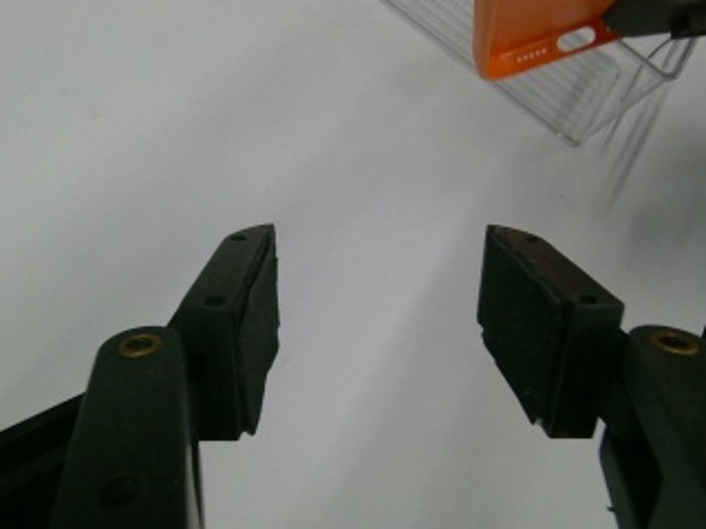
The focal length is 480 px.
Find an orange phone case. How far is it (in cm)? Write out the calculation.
Pixel: (521, 27)
Opposite edges: (475, 39), (612, 39)
Apparent size = 612 - 475 = 137 px
Real size ≈ 4.6 cm
Depth = focal length · real size / apparent size = 480 · 4.6 / 137 = 16.1 cm
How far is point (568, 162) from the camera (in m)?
0.315
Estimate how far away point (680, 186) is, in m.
0.334
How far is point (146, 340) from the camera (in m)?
0.075
